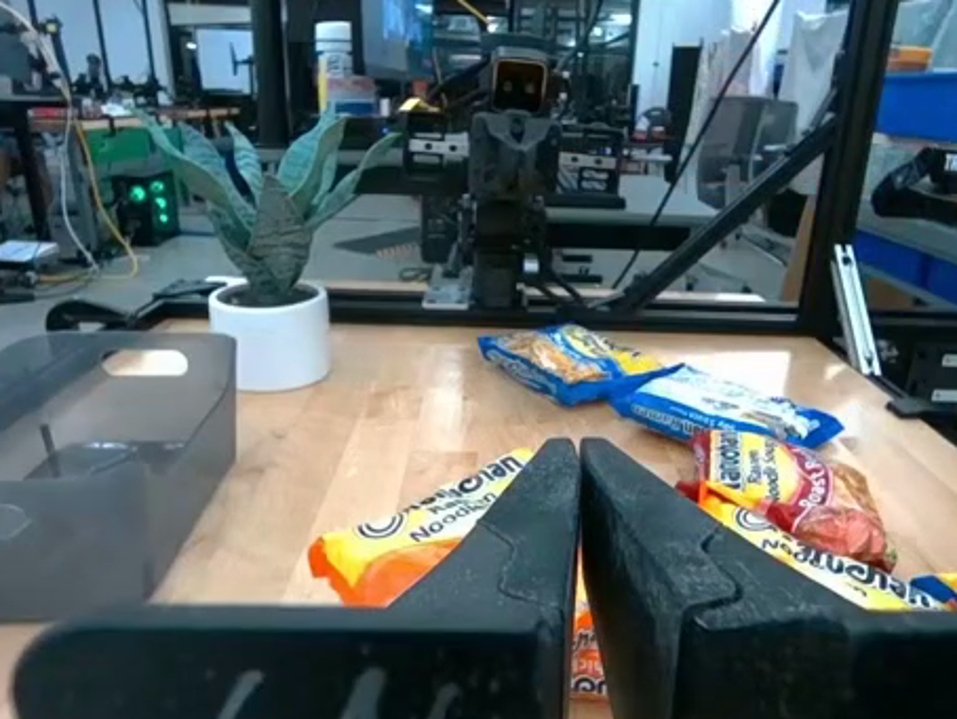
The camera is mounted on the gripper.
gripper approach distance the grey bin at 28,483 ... 152 mm
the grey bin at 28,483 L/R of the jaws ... left
